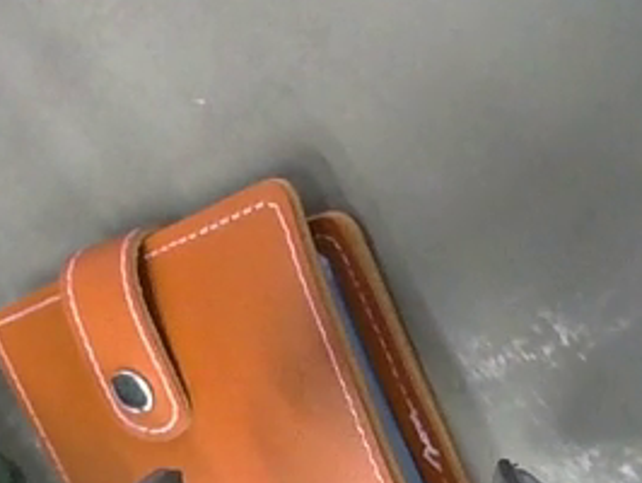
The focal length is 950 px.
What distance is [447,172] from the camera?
149 millimetres

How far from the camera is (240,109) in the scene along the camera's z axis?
0.561ft

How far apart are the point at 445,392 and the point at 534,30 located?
64 mm

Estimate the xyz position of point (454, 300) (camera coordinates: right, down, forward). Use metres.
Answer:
(0.022, 0.010, 0.156)

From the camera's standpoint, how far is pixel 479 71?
0.461 ft

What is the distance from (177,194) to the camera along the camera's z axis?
188mm

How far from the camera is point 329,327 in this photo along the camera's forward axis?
0.156 meters

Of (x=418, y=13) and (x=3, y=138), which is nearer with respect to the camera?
(x=418, y=13)

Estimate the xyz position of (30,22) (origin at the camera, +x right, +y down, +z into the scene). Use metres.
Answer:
(-0.058, -0.043, 0.197)

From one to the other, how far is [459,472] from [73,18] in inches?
4.43

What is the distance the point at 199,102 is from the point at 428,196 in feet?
0.161

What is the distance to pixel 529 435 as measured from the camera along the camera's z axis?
15.6 centimetres

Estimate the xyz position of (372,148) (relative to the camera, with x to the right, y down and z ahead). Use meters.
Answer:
(0.009, -0.015, 0.156)

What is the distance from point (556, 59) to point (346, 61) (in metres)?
0.036

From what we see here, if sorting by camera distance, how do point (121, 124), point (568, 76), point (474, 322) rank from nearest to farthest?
1. point (568, 76)
2. point (474, 322)
3. point (121, 124)

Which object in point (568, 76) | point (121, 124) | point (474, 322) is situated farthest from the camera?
point (121, 124)

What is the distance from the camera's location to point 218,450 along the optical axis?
7.16 inches

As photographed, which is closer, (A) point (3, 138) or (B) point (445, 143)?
(B) point (445, 143)

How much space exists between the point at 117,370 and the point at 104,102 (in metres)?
0.053

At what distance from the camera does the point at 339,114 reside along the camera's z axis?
6.23 inches

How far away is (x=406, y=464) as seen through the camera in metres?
0.159

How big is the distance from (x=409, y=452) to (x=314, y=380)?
0.068 ft

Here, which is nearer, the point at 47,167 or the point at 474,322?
the point at 474,322
